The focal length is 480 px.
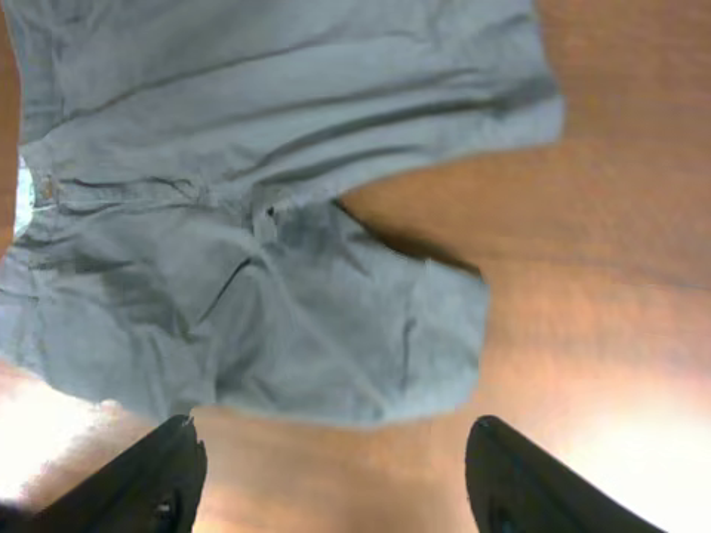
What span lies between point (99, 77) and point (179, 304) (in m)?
0.243

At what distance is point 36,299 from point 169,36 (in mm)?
294

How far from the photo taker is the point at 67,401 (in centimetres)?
47.6

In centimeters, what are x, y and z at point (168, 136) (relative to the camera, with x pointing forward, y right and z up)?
(44.1, -17.6, 12.2)

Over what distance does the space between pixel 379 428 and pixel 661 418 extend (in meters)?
0.211

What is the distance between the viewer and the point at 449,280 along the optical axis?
1.204ft

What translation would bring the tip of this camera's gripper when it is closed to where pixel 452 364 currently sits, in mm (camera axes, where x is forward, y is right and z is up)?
(280, 79, -41)

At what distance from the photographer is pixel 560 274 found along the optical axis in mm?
378

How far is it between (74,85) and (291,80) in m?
0.235

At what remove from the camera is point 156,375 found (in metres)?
0.431

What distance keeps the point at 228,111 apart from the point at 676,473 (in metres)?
0.461

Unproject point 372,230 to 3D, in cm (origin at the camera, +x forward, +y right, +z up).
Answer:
(41.1, 1.4, 3.1)

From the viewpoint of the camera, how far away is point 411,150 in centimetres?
36.8

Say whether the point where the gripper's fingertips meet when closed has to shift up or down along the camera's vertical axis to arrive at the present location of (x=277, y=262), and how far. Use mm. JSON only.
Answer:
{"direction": "up", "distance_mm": 38}

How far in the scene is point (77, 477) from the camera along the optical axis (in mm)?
473

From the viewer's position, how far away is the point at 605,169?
37.2 centimetres

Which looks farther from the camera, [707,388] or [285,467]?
[285,467]

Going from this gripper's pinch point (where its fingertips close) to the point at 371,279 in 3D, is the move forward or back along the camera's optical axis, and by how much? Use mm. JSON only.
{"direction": "forward", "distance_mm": 295}

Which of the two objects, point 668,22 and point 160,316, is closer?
point 668,22

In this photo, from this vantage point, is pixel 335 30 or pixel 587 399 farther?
pixel 335 30

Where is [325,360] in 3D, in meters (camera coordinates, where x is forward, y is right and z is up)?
(0.392, -0.025, -0.077)

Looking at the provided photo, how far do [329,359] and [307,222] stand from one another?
115 millimetres

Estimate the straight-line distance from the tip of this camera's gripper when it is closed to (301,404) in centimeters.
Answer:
30.9

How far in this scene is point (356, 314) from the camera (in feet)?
1.287

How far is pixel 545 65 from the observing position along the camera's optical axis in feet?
1.188
